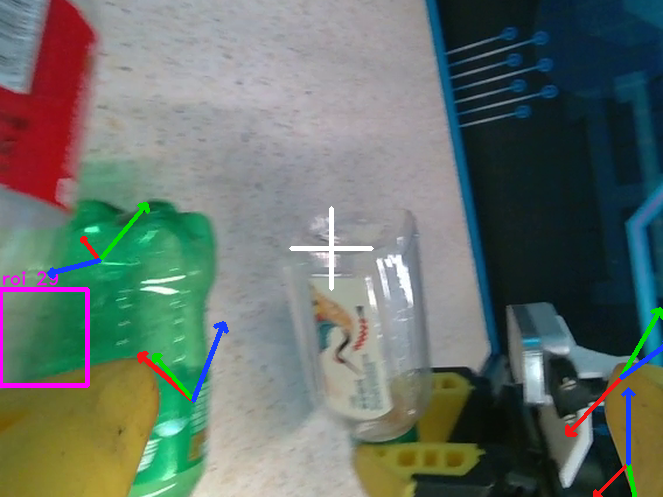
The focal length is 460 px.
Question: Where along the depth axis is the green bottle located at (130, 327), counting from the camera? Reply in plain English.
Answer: From the lens, the green bottle located at (130, 327) is about 159 millimeters away.

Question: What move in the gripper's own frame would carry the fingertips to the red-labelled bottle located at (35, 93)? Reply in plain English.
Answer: Your fingertips get to the red-labelled bottle located at (35, 93) if you move the hand 98 millimeters left, 47 millimeters up and 60 millimeters forward.

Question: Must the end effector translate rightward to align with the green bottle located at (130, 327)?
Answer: No.

